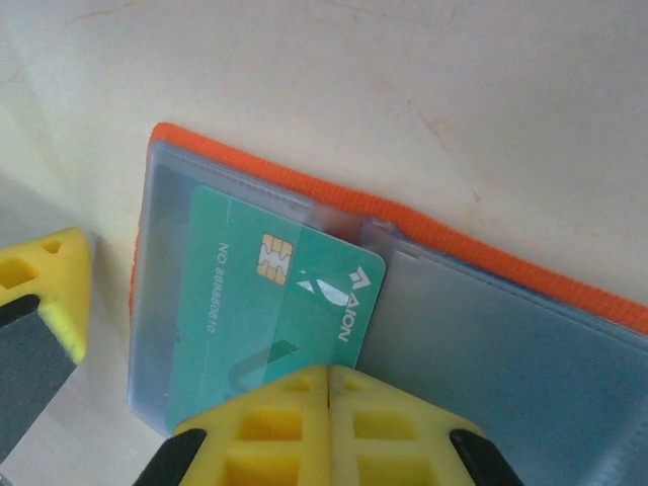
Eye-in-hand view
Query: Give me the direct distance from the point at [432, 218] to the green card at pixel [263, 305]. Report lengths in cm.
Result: The vector from the point at [432, 218] to the green card at pixel [263, 305] has a length of 5.0 cm.
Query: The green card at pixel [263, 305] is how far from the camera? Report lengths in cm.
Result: The green card at pixel [263, 305] sits 10.7 cm from the camera.
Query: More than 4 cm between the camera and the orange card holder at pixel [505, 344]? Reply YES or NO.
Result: YES
